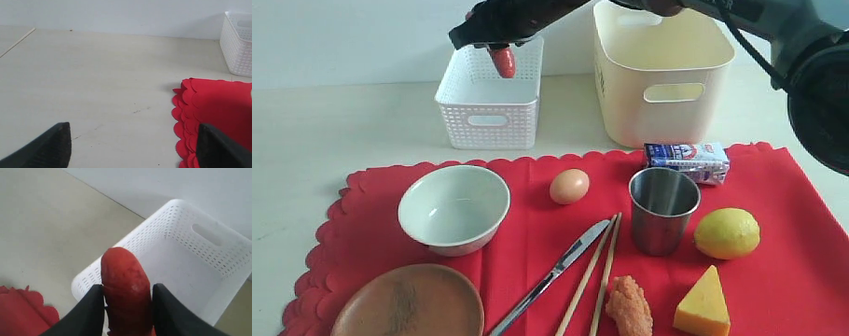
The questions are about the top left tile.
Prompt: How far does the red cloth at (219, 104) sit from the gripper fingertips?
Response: 26.9 cm

